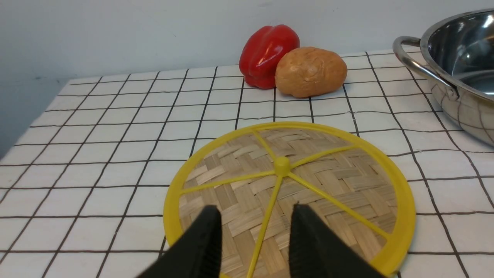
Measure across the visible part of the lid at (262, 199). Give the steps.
Real size ≈ 21.4 cm
Edge pixels: (165, 201), (412, 197)
Apparent size = √((412 - 165)² + (201 - 197)²) = 247 px
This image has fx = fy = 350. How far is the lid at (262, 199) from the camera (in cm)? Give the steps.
Distance = focal length × real size / apparent size = 350 × 21.4 / 247 = 30.3 cm
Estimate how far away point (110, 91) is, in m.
0.524
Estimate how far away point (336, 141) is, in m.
0.355
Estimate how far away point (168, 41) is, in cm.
54.2
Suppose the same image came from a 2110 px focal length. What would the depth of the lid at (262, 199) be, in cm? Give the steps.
Distance = focal length × real size / apparent size = 2110 × 21.4 / 247 = 182.8 cm
